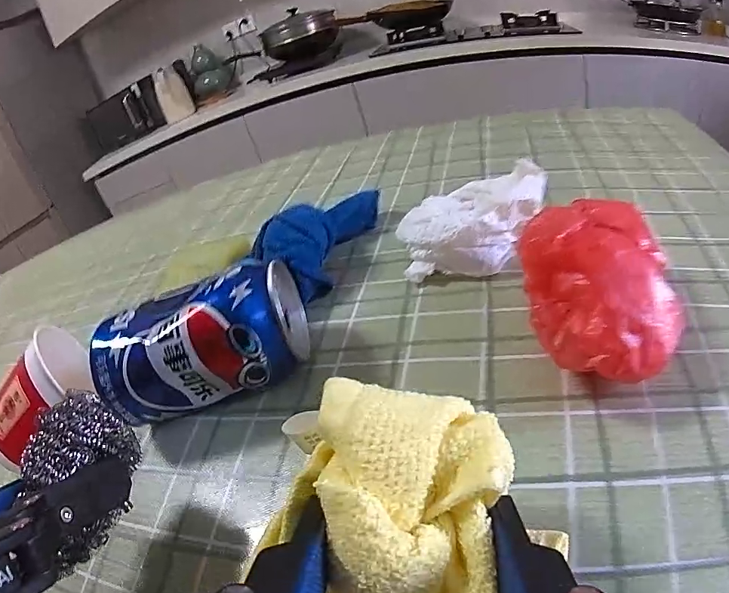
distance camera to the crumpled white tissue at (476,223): 23.7 cm.
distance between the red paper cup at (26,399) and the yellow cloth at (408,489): 23.5 cm.
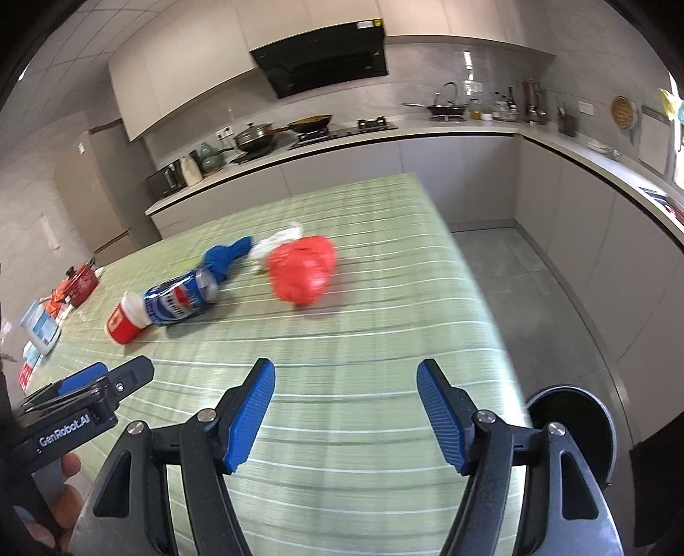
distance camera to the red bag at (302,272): 27.9 cm.
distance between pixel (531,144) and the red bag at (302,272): 170.0 cm.
